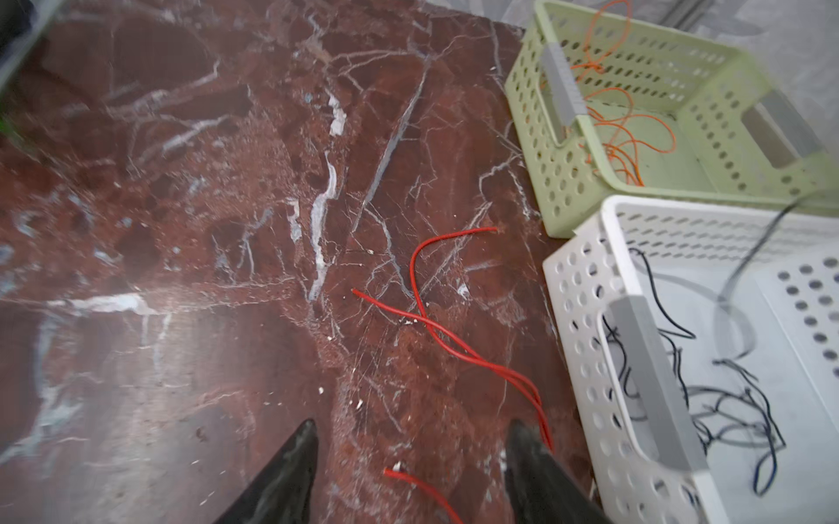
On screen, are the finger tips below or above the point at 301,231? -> below
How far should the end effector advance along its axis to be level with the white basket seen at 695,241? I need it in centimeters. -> 17.0 cm
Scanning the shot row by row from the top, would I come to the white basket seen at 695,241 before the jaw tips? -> yes
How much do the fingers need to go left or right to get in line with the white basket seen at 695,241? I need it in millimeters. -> right 249 mm
